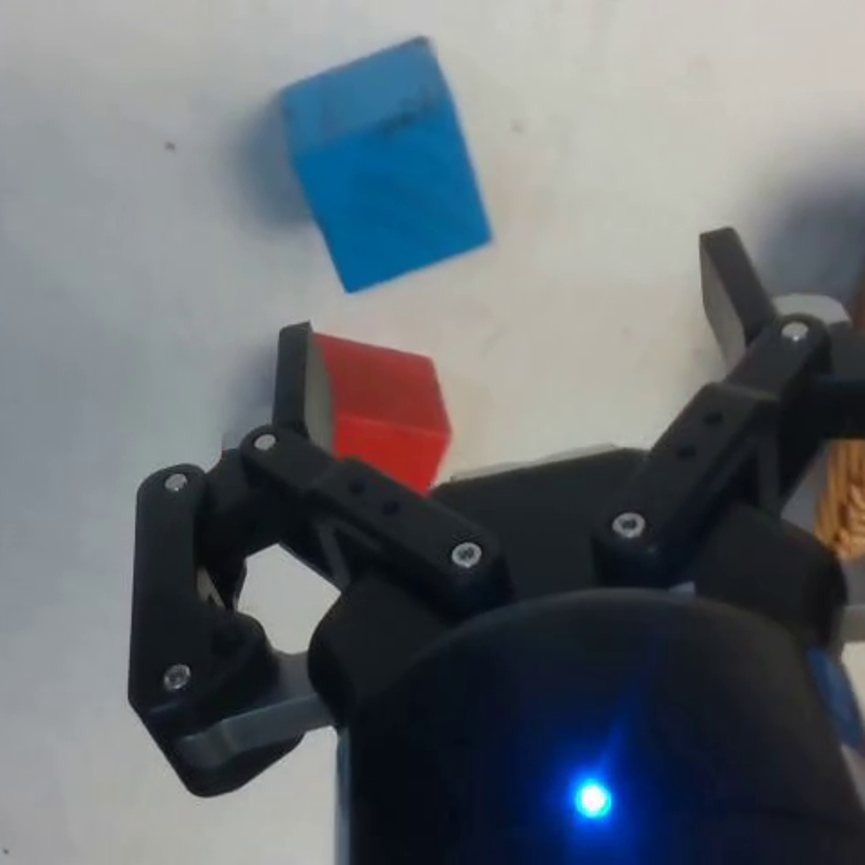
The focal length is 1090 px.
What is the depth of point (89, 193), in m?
0.366
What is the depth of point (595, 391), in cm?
43.5
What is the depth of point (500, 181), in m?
0.376
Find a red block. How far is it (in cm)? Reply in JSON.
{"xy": [393, 424], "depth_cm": 37.5}
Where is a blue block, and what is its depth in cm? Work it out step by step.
Location: (381, 163)
Opposite edges: (347, 63), (422, 266)
Apparent size = √((422 − 347)² + (266 − 63)²) = 216 px
True size ≈ 6.8 cm
Distance = focal length × true size ÷ apparent size = 1090 × 6.8 ÷ 216 = 34.3 cm
